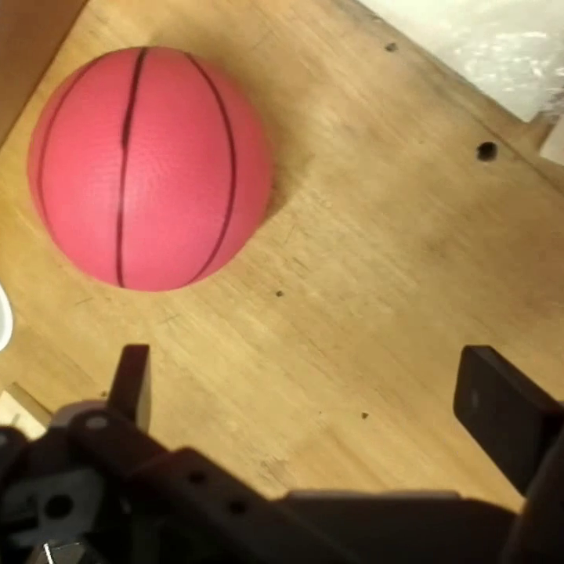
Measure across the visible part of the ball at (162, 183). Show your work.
True size ≈ 10.8 cm
Edge pixels: (63, 83), (234, 255)
Size in the image = √((234 - 63)² + (255 - 83)²) = 243 px
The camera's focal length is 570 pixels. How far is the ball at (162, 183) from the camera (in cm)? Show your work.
Depth = focal length · true size / size in the image = 570 · 10.8 / 243 = 25.3 cm
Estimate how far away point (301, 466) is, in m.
0.387
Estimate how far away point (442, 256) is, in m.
0.303
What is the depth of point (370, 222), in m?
0.312
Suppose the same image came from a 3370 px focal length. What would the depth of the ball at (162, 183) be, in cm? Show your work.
Depth = focal length · true size / size in the image = 3370 · 10.8 / 243 = 149.8 cm
